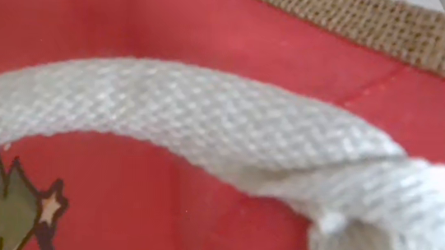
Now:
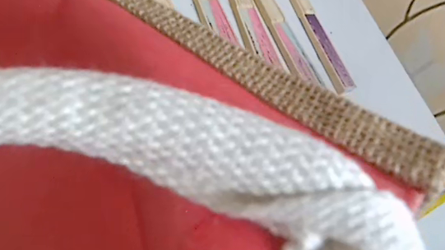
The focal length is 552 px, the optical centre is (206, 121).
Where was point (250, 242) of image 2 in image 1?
moved
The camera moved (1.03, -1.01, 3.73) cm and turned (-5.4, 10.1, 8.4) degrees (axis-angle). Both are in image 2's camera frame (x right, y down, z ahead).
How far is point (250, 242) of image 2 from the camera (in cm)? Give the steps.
Match in image 1: it moved, so can't triangulate
Depth by eye ~ 8.7 cm
